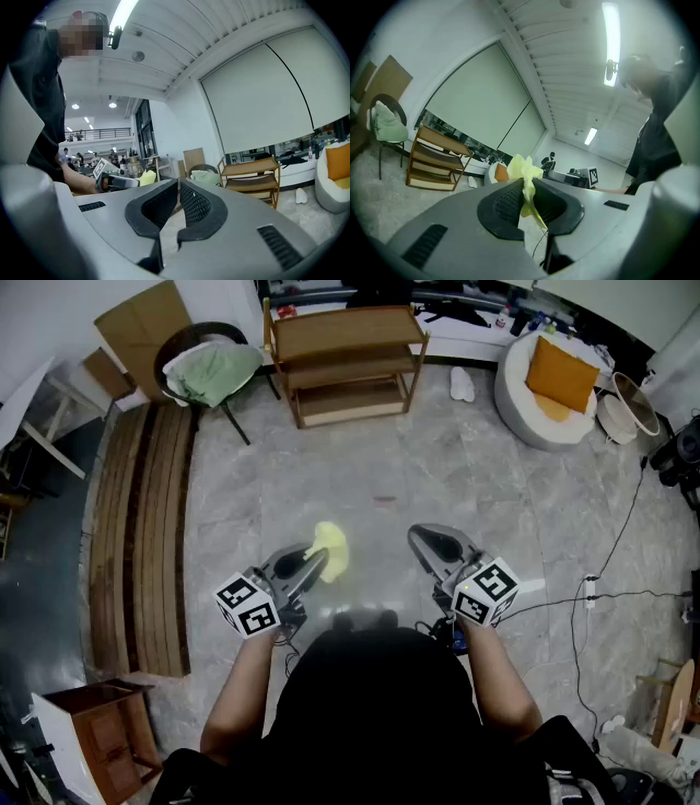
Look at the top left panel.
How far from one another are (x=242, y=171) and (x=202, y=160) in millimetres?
1010

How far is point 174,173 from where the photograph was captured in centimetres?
213.5

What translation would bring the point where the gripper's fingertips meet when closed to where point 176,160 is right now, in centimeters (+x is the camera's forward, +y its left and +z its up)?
(226.4, 6.0, -54.8)

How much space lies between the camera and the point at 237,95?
124.6cm

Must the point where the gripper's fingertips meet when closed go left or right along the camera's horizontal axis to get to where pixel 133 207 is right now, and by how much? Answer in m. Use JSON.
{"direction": "left", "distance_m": 0.027}

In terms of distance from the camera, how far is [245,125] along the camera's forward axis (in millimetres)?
1213

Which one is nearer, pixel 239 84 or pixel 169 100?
pixel 239 84

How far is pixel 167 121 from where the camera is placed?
252.9 cm

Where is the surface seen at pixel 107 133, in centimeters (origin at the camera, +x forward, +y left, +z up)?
(393.9, 414.0, 36.1)

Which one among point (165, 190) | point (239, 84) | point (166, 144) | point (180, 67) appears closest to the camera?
point (165, 190)

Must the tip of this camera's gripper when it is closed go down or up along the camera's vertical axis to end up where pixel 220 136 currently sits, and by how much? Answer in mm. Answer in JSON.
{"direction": "up", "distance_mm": 113}

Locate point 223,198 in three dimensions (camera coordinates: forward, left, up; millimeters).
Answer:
(60, -41, -54)

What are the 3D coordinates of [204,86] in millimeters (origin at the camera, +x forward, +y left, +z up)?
(1706, -612, 1237)

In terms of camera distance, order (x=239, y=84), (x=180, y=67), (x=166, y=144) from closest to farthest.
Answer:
(x=239, y=84) → (x=180, y=67) → (x=166, y=144)

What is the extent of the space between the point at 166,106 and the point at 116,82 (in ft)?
5.132

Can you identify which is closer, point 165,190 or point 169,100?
point 165,190

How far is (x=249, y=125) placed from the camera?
1.172 meters

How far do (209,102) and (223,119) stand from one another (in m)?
0.505

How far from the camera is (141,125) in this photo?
435.8 cm

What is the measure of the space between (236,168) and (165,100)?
2504 mm

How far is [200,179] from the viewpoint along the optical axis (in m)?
1.257

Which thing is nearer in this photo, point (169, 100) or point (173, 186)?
point (173, 186)

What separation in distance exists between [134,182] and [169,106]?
2.471 m

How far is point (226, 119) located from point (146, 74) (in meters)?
2.064

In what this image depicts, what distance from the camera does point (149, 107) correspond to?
3644 millimetres

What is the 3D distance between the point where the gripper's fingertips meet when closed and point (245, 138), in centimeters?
164.6

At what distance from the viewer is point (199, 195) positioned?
0.231 ft
